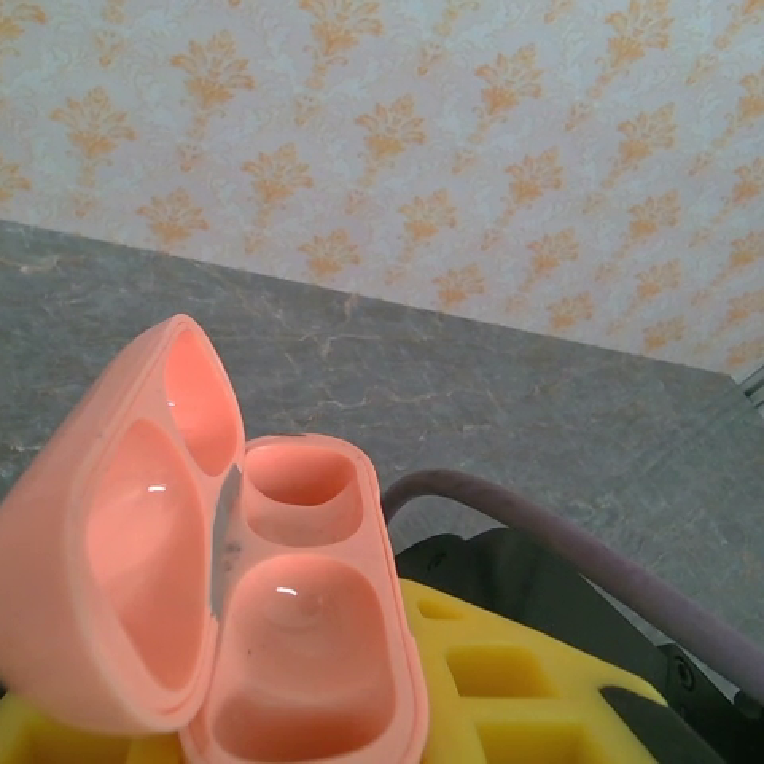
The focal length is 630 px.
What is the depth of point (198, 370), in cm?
8.7
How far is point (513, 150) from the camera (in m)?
0.52
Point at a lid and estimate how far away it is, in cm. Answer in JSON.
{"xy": [96, 600], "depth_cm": 4.8}
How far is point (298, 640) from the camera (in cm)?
6.7
